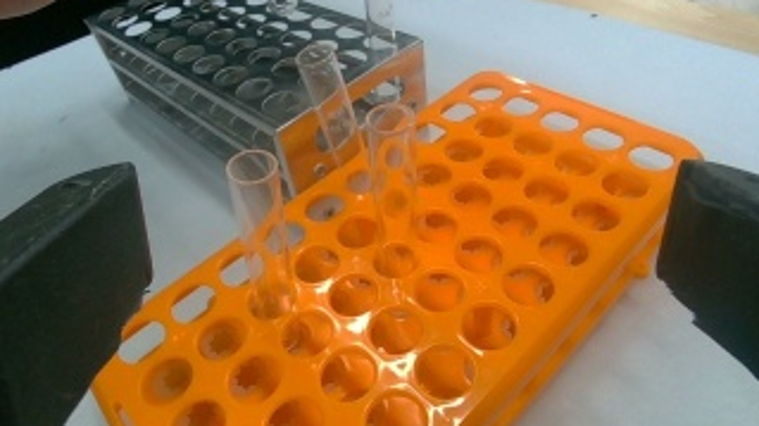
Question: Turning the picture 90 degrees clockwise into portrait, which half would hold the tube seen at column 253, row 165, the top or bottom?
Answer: top

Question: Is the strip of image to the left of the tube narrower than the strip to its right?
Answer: yes

